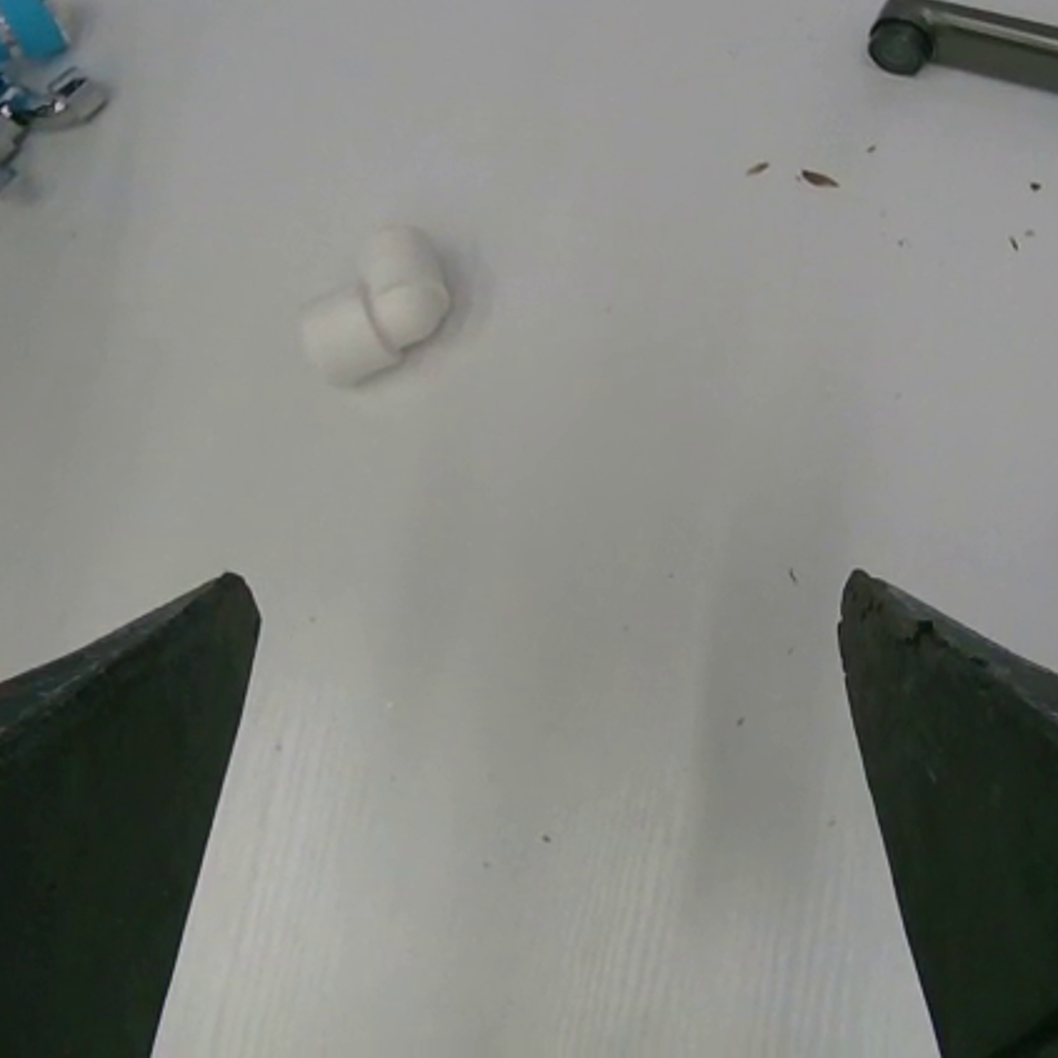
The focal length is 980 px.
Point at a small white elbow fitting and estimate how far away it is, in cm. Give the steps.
Position in the image: (358, 331)
Edges: (320, 370), (436, 253)
Span in pixels = √((436 - 320)² + (370 - 253)²) = 165 px
True span ≈ 6.6 cm
Distance = focal length × true span / span in pixels = 980 × 6.6 / 165 = 39.2 cm
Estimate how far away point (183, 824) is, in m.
0.121
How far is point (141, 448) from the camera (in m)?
0.430
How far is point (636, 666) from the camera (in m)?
0.345
